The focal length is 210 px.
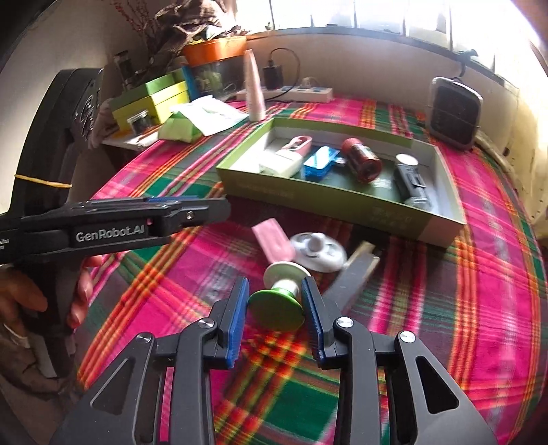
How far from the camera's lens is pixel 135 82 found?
0.629 m

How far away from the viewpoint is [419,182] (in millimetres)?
175

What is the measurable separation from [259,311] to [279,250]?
0.048 meters

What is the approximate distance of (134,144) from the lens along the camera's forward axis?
1.415 feet

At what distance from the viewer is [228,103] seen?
50.3cm

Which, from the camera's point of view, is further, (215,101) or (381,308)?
(215,101)

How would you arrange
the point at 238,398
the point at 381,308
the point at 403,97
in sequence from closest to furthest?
the point at 238,398, the point at 381,308, the point at 403,97

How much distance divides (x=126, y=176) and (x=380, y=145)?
0.414 m

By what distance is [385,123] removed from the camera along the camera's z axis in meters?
0.334

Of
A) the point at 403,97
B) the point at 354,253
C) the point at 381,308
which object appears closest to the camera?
the point at 381,308

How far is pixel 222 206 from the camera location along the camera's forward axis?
0.496 feet

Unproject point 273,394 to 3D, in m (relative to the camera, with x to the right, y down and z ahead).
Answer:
(0.000, 0.102, 0.101)

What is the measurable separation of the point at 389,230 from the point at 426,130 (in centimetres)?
33.5

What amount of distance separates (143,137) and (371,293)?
0.596m

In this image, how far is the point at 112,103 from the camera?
491 mm

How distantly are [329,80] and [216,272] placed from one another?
0.636 meters

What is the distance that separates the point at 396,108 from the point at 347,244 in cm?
48.2

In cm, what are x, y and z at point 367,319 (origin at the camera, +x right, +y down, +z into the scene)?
(6.5, 6.2, 12.6)

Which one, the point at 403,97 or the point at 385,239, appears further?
the point at 403,97

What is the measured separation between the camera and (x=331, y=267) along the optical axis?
0.138 metres

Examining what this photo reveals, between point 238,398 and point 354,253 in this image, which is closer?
point 238,398

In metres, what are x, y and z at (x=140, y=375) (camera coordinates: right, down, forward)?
(-0.042, 0.046, 0.045)

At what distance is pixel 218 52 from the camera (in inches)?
17.99
